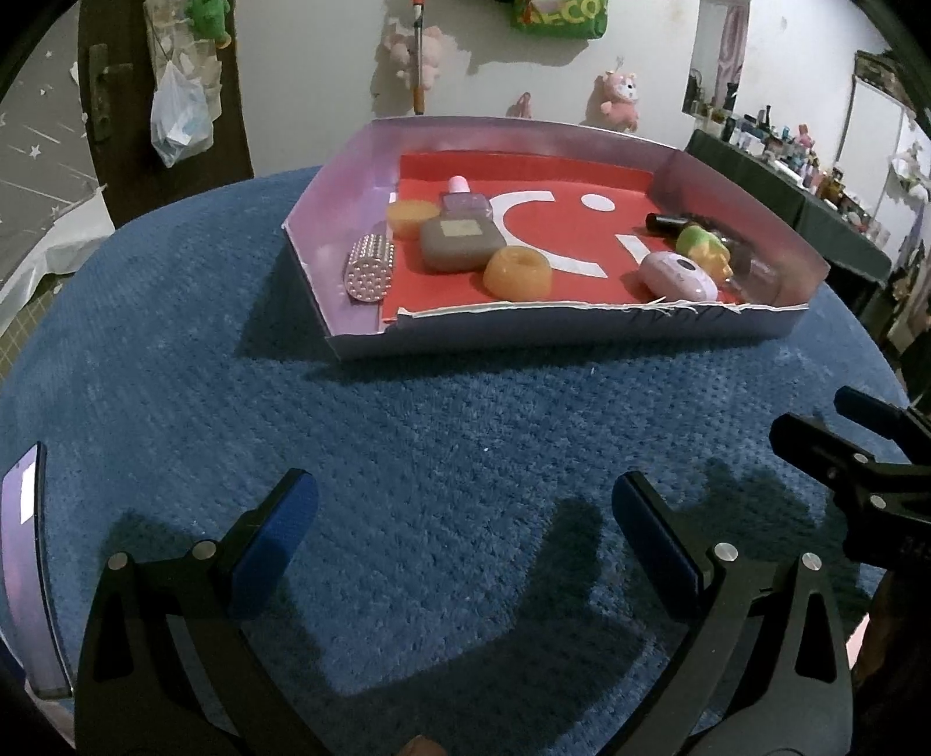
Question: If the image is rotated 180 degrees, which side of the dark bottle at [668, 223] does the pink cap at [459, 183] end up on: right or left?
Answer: Right

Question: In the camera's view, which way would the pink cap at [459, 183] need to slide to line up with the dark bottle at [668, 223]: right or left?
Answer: Right

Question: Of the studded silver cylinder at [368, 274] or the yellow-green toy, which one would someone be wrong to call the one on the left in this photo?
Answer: The yellow-green toy

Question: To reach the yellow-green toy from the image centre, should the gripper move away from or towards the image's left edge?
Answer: Away from

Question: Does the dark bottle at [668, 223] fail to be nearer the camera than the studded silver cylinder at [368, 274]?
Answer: Yes

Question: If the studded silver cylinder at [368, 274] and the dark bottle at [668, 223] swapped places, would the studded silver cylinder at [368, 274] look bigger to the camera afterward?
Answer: No

